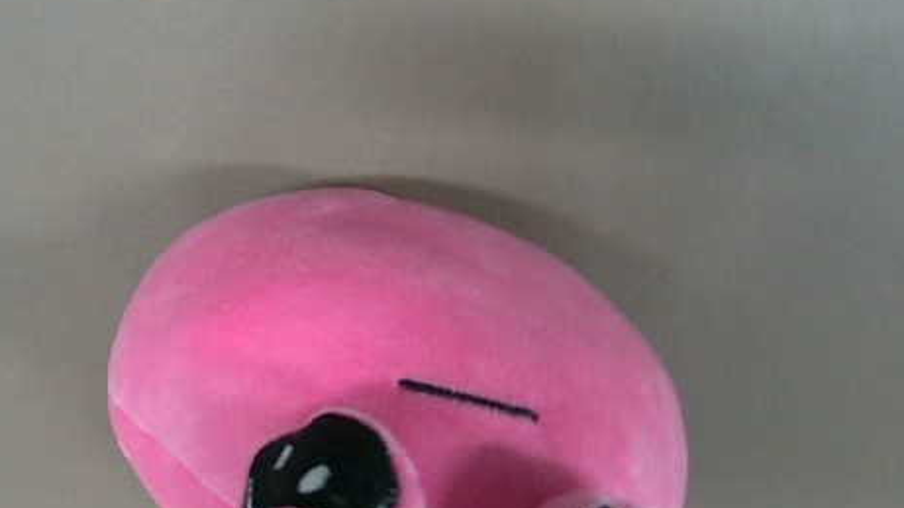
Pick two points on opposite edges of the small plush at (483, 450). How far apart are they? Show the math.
Real size ≈ 15.5 cm
Edges: (135, 470), (683, 440)
Size in the image = √((683 - 135)² + (470 - 440)²) = 549 px
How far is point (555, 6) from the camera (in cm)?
26.4
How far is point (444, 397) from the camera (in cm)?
18.2
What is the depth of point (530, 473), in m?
0.179
